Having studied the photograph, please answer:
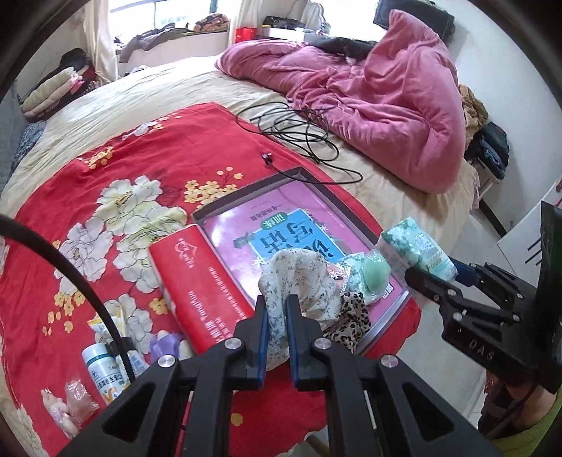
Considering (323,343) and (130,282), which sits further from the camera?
(130,282)

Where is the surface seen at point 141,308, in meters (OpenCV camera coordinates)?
(-0.192, 0.087, 0.247)

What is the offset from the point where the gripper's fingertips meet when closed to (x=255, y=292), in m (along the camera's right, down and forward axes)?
(-0.032, 0.029, 0.160)

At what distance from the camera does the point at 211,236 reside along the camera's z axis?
12.58 inches

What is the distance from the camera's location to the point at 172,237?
0.730ft

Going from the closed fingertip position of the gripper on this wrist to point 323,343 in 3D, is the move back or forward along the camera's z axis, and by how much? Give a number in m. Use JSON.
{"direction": "back", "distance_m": 0.055}

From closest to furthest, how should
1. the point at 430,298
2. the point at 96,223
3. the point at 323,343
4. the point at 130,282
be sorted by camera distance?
the point at 323,343 → the point at 430,298 → the point at 130,282 → the point at 96,223

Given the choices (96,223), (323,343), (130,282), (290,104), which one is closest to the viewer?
(323,343)

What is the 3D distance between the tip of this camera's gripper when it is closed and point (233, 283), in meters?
0.097

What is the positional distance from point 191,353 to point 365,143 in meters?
0.554

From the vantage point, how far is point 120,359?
7.08 inches

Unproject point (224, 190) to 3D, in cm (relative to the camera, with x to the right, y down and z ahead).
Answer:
(-10.1, -10.3, 38.1)

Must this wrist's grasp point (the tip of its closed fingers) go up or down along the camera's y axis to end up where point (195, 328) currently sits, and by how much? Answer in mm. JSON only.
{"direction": "down", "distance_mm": 42}

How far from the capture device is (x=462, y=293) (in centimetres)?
11.1

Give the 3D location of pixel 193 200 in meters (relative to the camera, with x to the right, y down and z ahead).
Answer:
(-0.154, -0.083, 0.362)

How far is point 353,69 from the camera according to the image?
603mm

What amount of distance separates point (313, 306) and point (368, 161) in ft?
1.639

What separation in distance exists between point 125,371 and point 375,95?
32.03 inches

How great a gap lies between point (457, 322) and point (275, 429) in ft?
0.768

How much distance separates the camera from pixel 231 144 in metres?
0.459

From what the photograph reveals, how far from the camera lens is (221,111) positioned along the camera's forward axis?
533 mm

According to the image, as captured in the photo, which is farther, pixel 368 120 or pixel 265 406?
pixel 368 120

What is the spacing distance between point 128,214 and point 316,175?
0.376 metres

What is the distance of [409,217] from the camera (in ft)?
0.602

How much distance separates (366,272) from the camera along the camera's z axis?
0.284m

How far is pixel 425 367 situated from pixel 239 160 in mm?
1070

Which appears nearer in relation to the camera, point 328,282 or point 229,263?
point 328,282
